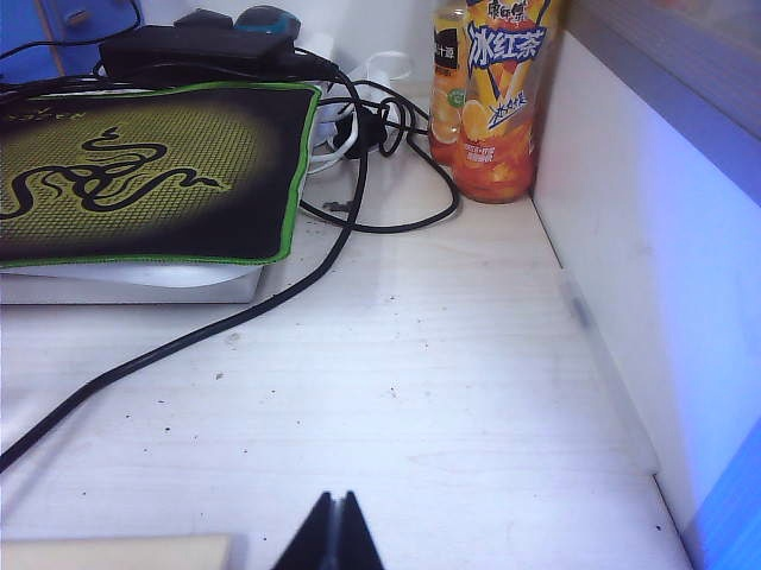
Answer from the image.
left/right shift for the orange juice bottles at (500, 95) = 8.2cm right.
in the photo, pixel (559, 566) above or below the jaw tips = Below.
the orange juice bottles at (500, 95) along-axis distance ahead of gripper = 34.1cm.
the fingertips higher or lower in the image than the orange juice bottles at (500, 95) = Lower.
